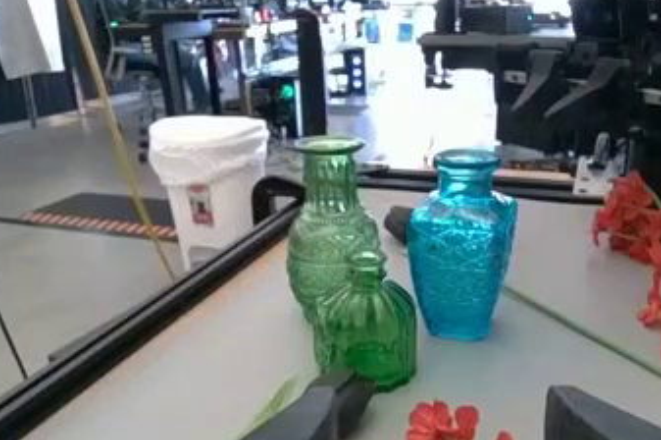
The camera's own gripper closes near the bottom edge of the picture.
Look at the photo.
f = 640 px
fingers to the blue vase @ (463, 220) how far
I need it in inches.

Roughly 12.8 inches

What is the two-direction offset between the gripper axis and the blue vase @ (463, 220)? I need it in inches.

Right: 1.6 inches, down: 1.1 inches

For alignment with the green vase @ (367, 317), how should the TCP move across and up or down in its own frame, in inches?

Left: 0.8 inches, down: 3.1 inches

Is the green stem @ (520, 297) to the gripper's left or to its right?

Right

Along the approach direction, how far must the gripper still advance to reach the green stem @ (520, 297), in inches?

Roughly 15.7 inches

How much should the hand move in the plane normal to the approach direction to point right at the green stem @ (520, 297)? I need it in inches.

Right: 4.0 inches, down: 4.2 inches

